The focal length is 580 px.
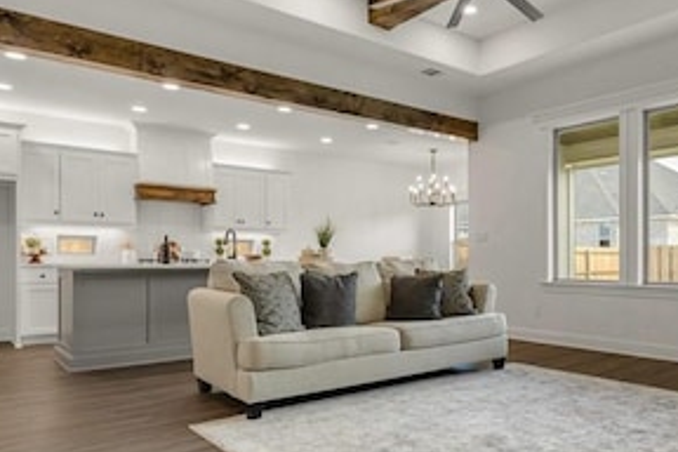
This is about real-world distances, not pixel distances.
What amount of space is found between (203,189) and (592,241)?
524cm

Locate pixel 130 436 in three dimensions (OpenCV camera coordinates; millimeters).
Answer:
(-1066, 1145, 3341)

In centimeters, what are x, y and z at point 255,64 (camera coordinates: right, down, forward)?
(-65, -140, 548)

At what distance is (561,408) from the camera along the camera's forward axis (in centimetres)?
331

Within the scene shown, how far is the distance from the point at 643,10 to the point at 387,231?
265 inches

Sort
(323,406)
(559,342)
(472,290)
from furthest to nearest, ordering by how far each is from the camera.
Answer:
(559,342) > (472,290) > (323,406)

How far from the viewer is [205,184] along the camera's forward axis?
8.60 meters

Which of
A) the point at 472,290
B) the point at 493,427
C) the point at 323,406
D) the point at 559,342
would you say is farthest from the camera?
the point at 559,342

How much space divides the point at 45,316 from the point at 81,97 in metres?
2.57

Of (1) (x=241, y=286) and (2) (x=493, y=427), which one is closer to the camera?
(2) (x=493, y=427)

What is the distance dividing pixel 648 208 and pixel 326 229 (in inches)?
214

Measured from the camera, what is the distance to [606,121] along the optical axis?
5630 mm

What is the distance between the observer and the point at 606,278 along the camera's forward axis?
552cm

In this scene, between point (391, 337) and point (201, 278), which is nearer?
point (391, 337)

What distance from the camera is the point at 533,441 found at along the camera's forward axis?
276 cm

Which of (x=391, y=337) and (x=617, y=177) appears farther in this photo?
(x=617, y=177)

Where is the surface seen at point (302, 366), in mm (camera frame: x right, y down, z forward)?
(-186, 880, 3680)

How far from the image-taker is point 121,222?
8.16 metres

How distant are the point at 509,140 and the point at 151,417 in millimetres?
4739

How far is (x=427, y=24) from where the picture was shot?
227 inches

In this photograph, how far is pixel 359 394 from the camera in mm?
3915

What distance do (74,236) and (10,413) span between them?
14.5 feet

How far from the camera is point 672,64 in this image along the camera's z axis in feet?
16.1
